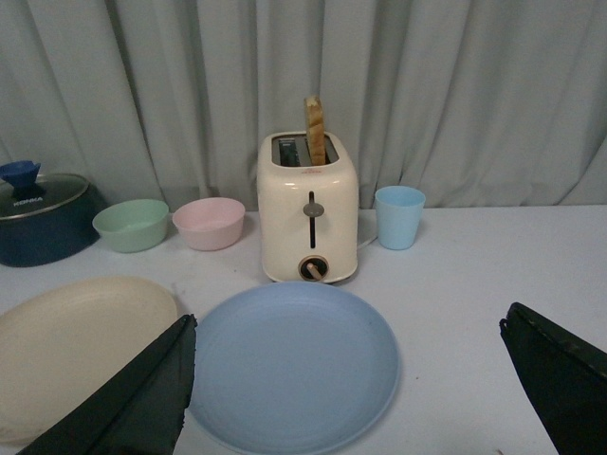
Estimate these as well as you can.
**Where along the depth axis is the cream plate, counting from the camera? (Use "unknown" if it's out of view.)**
About 16.9 inches from the camera.

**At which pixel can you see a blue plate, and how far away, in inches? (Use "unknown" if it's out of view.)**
column 293, row 366, 16.0 inches

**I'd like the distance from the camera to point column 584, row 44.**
I'd say 21.9 inches.

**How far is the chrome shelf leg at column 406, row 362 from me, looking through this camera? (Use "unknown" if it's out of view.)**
unknown

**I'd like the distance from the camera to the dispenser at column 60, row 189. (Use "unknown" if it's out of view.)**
unknown

